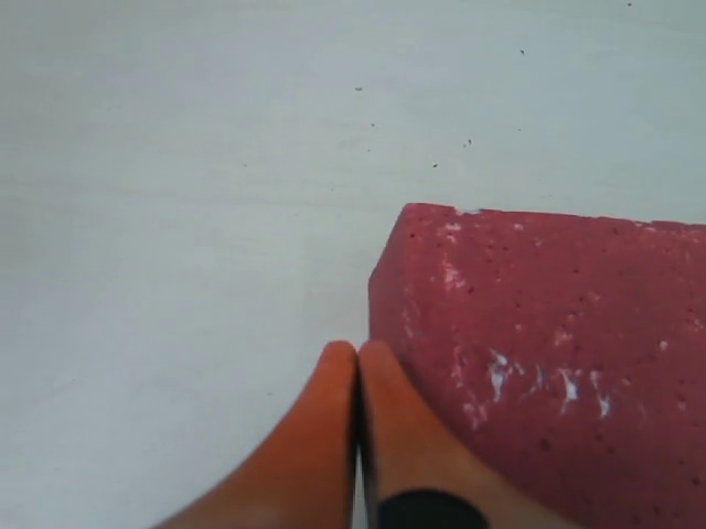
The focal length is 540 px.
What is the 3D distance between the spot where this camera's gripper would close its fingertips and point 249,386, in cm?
5.3

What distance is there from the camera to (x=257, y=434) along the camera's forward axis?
0.155m

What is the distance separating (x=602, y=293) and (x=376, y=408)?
6.6cm

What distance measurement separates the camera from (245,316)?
0.561 ft

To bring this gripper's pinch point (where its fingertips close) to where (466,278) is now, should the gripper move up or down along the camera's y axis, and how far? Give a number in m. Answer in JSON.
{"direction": "up", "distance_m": 0.023}

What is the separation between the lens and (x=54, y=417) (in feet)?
0.487

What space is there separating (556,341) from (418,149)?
0.118 m

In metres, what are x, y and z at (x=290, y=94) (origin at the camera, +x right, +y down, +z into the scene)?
(-0.024, -0.059, 0.221)

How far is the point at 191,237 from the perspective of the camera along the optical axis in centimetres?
18.2

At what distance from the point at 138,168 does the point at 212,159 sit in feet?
0.083

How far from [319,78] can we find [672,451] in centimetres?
17.9

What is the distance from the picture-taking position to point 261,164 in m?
0.201

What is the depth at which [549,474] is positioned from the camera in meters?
0.102

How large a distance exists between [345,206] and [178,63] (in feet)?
0.301

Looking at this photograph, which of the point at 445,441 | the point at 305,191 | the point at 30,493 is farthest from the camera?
the point at 305,191

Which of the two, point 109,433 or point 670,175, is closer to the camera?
point 109,433

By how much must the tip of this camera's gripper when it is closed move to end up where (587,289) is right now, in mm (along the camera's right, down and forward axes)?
(52, -21, 5)

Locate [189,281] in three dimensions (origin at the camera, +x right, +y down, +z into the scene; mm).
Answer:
(-52, 13, 174)

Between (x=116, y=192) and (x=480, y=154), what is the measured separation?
0.139m

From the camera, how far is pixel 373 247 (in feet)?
0.628

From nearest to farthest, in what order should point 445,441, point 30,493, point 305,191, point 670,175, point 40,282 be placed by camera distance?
point 445,441 → point 30,493 → point 40,282 → point 305,191 → point 670,175

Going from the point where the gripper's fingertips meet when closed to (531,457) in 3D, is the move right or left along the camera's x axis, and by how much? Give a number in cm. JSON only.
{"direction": "right", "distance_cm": 3.2}

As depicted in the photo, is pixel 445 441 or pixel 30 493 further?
pixel 30 493

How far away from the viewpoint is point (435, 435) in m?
0.079

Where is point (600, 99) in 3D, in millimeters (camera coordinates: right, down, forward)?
(114, -64, 251)

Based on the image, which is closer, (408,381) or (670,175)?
(408,381)

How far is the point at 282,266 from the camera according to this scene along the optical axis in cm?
18.2
